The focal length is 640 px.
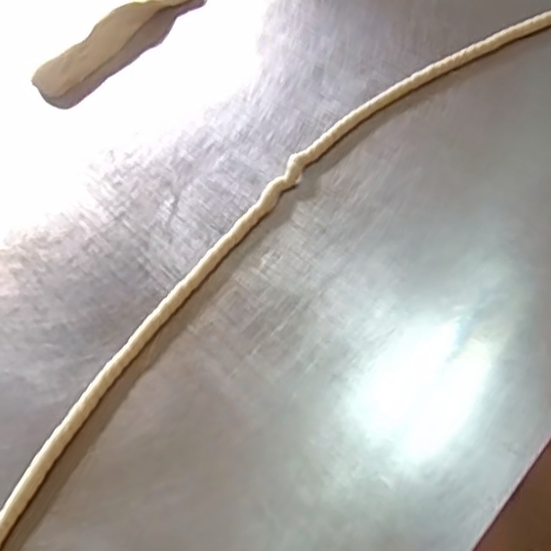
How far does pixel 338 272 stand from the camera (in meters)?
0.45

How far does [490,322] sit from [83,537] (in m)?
0.27

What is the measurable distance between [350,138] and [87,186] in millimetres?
211

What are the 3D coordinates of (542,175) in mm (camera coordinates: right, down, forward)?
(197, -75, 444)

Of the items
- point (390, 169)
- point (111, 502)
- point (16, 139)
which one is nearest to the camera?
point (111, 502)

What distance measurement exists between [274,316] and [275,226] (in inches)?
2.80

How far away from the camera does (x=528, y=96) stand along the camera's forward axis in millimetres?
475

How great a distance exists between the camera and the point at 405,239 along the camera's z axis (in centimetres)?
44.9

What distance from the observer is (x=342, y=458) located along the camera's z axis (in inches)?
15.86

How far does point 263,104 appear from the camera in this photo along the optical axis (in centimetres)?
52.7

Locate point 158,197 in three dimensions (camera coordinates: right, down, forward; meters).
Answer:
(-0.087, -0.065, 0.509)

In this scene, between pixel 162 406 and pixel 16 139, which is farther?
pixel 16 139

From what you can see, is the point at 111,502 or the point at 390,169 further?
the point at 390,169

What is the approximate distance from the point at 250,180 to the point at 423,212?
5.40 inches

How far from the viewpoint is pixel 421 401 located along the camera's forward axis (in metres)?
0.40

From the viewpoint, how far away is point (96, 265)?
0.49 metres

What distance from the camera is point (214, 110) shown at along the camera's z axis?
0.54 meters

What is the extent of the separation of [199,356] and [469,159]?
236mm

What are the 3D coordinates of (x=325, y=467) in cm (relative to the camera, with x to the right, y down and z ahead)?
(3.3, 10.9, 40.3)

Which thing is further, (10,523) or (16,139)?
(16,139)

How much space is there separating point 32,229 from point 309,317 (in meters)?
0.23

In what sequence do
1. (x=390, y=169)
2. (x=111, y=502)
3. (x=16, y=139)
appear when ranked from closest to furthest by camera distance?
(x=111, y=502), (x=390, y=169), (x=16, y=139)

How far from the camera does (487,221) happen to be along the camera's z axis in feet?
1.44
